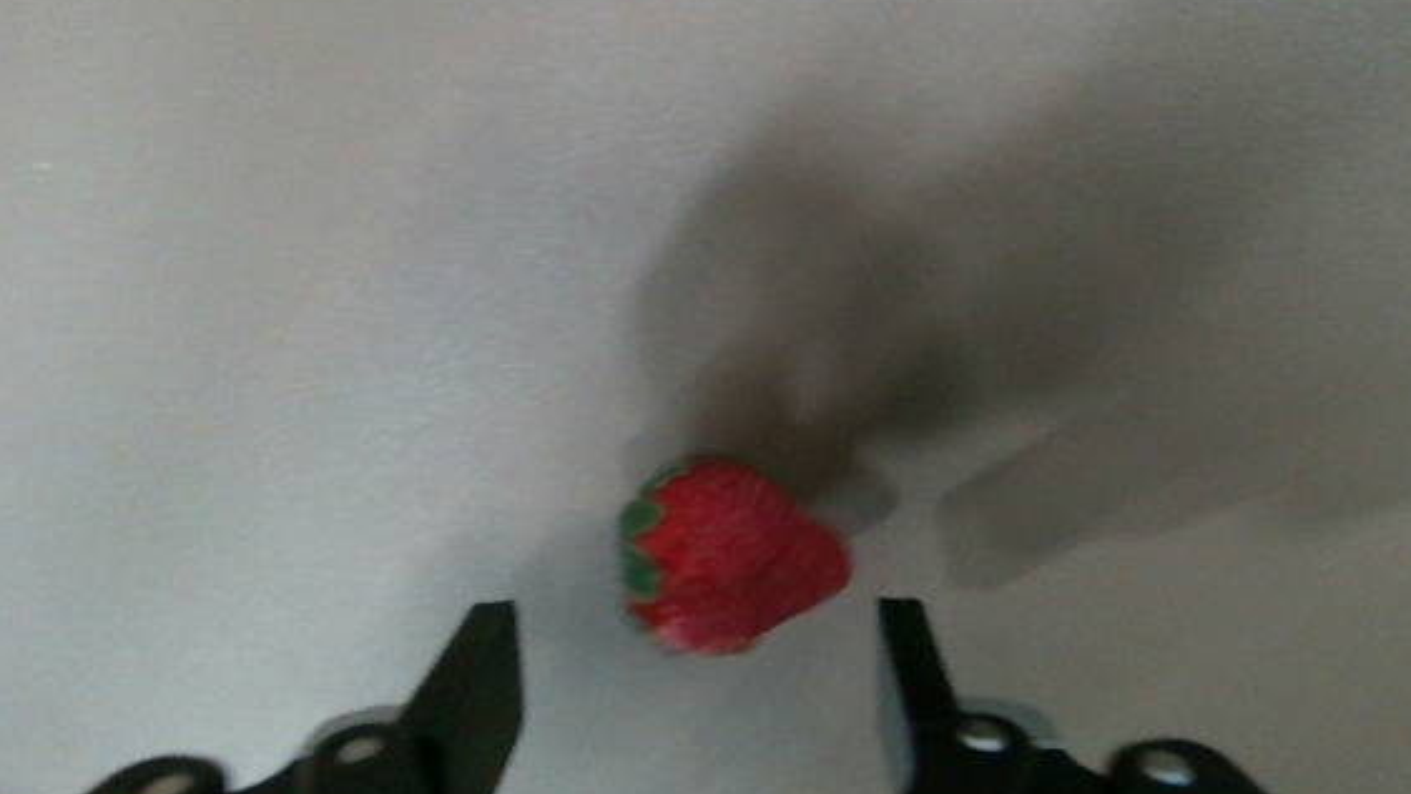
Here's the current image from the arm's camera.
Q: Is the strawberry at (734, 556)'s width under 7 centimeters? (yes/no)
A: yes
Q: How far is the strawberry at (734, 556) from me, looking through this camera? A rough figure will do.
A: 16 centimeters
